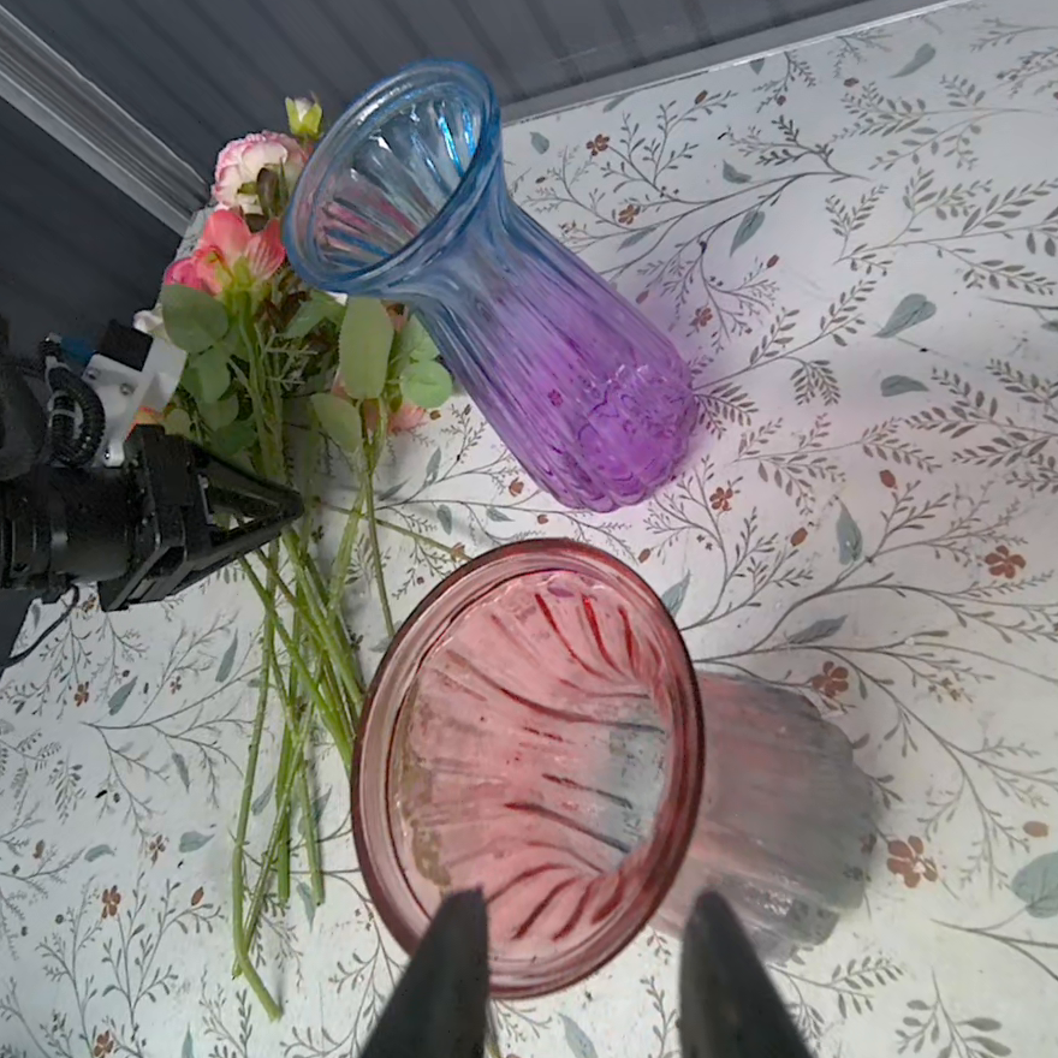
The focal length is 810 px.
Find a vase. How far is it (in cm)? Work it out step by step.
Location: (550, 376)
Edge pixels: (346, 111), (623, 505)
Span in the image = sqrt((623 - 346)**2 + (505 - 111)**2) = 482 px
Actual span ~ 22.0 cm
Depth = focal length * actual span / span in the image = 810 * 22.0 / 482 = 37.0 cm
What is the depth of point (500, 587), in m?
0.224
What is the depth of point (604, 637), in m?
0.223
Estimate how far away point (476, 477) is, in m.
0.527
